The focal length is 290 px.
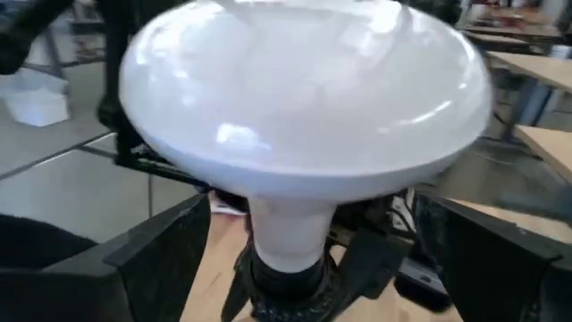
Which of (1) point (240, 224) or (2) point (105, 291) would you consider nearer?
(2) point (105, 291)

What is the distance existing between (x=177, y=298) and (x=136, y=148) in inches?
30.12

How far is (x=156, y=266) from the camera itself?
0.209 feet

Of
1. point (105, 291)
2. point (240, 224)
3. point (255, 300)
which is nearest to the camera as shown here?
point (105, 291)

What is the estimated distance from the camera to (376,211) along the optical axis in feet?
0.565

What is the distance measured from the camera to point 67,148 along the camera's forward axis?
2.601 meters

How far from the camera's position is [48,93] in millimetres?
2959

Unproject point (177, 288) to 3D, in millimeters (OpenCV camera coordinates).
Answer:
(-27, 32, 72)

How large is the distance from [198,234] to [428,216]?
6.8 cm

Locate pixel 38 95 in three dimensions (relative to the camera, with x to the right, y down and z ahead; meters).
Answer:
(-2.504, -0.669, 2.894)

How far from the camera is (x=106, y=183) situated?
2.147 meters

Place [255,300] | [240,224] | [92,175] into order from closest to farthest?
[255,300] → [240,224] → [92,175]

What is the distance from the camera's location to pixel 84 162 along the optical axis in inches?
94.70

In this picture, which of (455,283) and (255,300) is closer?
(455,283)

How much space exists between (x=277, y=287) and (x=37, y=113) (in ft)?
12.454

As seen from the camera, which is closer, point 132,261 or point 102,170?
point 132,261

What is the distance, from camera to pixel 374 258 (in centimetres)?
15.6

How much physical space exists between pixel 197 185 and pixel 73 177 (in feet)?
6.827

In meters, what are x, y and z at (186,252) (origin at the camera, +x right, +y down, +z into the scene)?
(-0.027, 0.025, 0.077)

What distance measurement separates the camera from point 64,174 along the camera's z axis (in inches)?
87.68

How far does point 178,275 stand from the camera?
0.073 metres
